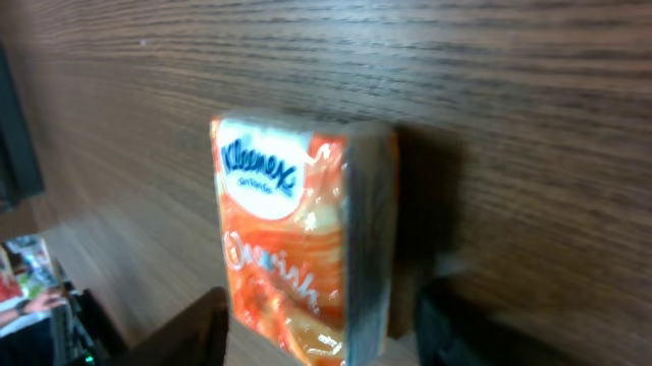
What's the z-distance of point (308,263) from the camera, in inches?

Around 3.1 inches.

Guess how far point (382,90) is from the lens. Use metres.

Its depth is about 0.087 metres.

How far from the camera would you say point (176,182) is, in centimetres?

18.6 centimetres, roughly.

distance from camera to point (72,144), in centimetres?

It's 32.3 centimetres away.

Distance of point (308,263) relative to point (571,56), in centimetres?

roughly 6.8 centimetres

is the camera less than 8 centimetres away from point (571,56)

Yes.

